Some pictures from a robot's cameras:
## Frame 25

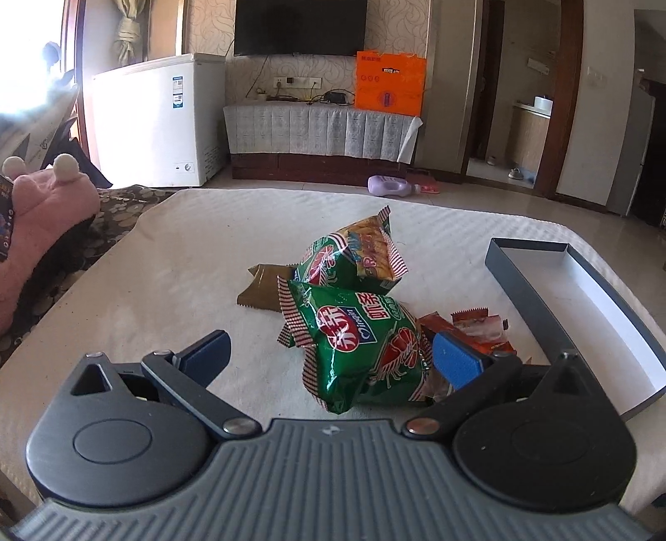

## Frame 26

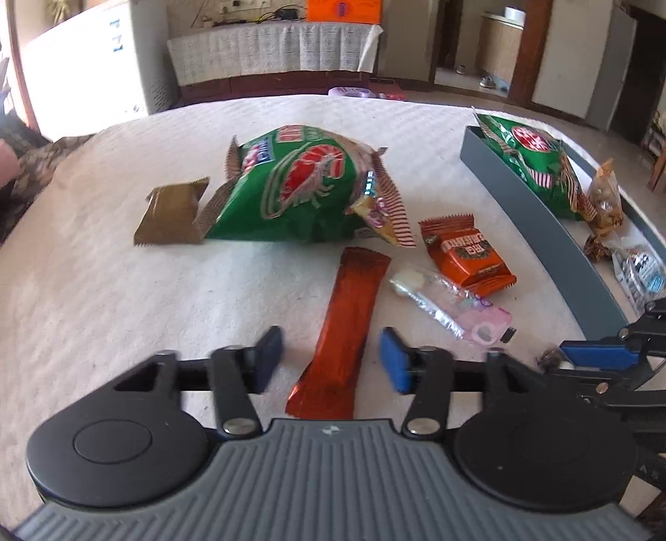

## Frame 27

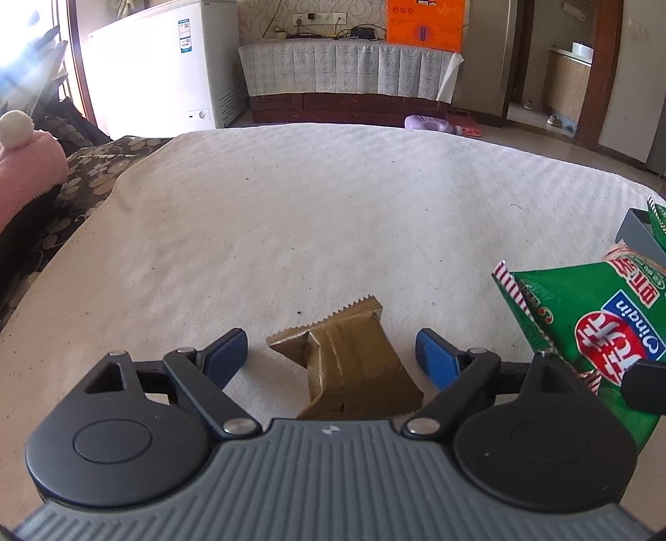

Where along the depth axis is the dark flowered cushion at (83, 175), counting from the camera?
0.35 meters

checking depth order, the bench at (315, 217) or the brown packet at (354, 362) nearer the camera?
the brown packet

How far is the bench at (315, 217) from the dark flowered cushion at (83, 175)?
0.39 meters

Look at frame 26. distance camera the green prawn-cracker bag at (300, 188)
0.18 meters

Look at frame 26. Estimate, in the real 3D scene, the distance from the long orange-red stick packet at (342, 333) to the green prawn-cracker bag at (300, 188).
0.09 meters

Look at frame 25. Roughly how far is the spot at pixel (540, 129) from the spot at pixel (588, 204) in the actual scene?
0.89 meters

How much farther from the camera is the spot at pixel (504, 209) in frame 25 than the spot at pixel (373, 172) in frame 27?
1.59 meters

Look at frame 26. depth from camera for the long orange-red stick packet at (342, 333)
0.16 meters

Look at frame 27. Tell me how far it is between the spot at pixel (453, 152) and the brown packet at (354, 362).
0.31 meters

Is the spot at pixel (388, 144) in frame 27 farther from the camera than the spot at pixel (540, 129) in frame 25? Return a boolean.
false

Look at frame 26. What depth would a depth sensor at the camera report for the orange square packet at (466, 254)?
0.19 meters

